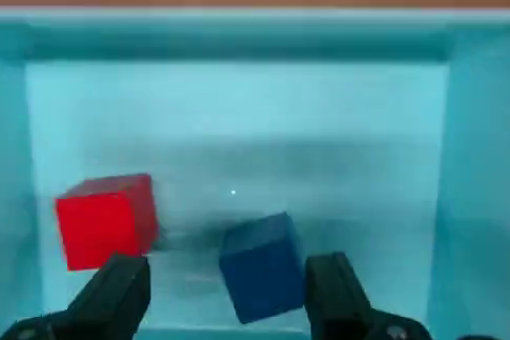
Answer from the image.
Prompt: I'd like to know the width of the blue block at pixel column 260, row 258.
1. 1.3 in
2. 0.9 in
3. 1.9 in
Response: 3

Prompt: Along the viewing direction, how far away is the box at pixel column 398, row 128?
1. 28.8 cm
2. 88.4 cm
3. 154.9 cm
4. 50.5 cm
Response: 1

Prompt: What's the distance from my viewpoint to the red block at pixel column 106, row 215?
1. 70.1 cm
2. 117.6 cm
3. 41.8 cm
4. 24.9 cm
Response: 4

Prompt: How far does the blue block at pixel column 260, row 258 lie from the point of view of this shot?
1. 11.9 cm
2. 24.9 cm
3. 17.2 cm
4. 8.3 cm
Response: 2

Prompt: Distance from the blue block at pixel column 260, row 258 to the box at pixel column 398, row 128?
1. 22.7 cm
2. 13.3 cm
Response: 2

